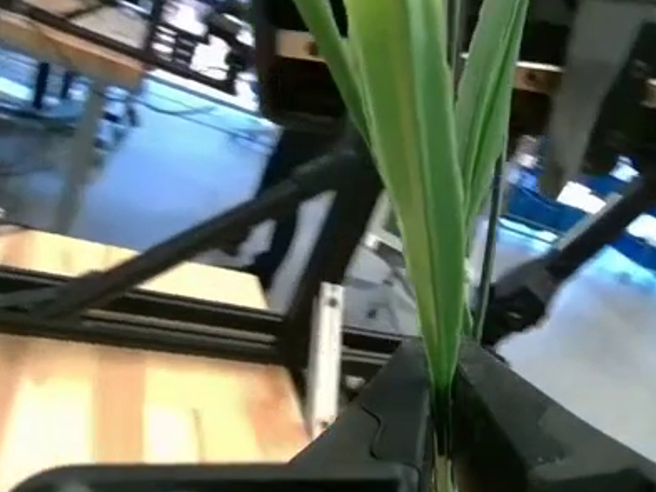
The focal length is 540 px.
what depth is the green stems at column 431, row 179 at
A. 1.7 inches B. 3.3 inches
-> B
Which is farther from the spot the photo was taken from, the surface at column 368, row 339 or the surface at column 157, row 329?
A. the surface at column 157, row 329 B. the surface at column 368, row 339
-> B
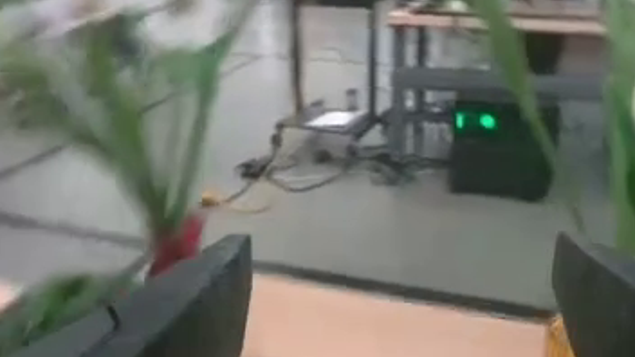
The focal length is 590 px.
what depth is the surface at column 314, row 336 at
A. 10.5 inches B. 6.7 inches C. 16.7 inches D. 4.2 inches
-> C
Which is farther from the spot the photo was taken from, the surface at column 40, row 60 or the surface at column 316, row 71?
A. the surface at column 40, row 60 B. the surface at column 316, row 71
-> B
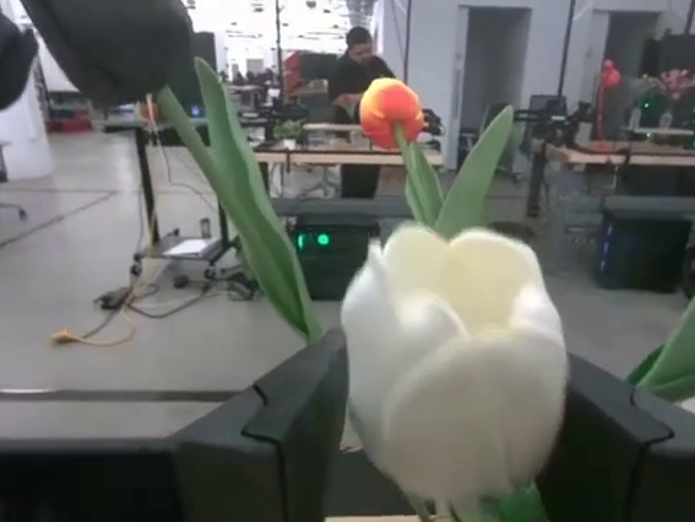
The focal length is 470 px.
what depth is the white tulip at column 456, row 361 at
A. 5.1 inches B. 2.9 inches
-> B
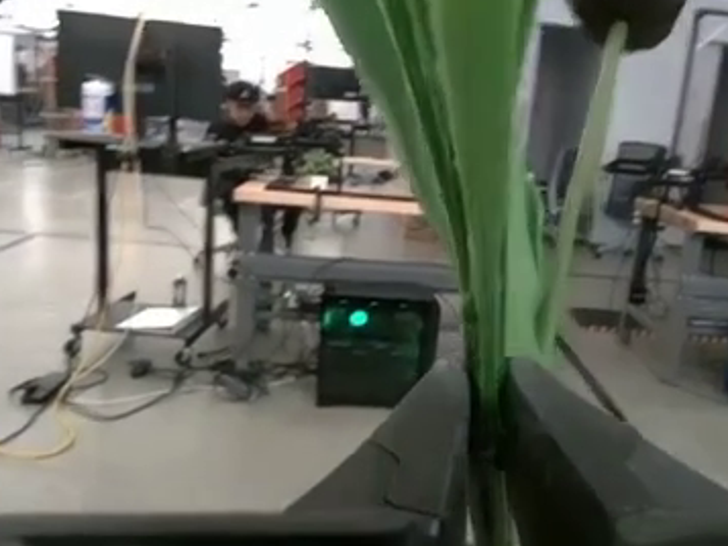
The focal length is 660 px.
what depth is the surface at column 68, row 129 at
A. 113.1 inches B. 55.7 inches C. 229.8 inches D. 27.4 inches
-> A
